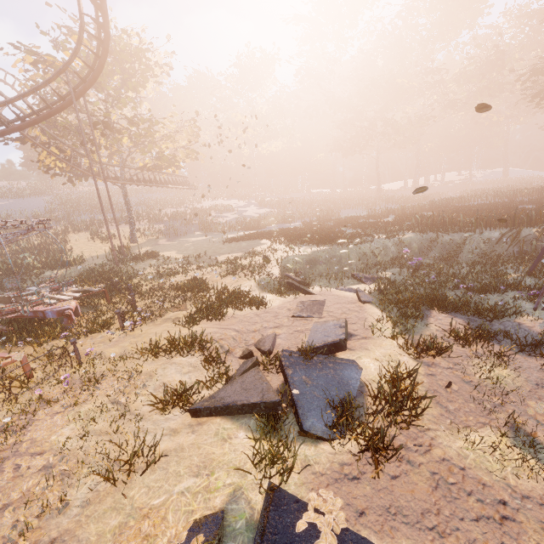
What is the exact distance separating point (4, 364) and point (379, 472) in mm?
8428

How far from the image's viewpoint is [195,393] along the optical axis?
19.2 ft

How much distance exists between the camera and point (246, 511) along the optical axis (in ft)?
12.0

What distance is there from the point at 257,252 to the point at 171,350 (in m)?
10.9

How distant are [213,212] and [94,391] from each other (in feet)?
138

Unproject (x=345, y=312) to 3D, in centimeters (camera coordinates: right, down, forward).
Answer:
(253, 139, 938)

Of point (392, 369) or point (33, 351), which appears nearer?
point (392, 369)

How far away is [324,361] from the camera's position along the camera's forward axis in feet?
21.0

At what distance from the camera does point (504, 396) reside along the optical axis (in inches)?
203

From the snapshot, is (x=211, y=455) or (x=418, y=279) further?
(x=418, y=279)

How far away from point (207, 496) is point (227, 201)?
56054 millimetres

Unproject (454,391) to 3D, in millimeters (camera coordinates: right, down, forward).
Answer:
(3655, 2394, 5453)

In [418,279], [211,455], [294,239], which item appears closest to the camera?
[211,455]

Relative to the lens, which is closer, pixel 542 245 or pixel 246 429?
pixel 246 429

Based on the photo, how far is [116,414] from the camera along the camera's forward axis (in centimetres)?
548

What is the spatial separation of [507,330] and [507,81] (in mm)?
63311

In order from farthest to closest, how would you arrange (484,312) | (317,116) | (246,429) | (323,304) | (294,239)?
(317,116), (294,239), (323,304), (484,312), (246,429)

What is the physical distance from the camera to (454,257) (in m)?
14.0

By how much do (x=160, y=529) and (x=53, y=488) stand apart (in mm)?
1944

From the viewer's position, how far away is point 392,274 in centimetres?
1273

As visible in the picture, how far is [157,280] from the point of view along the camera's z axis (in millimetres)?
15562

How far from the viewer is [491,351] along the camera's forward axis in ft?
20.8

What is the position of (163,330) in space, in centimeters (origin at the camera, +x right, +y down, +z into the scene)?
(-357, 192, 896)
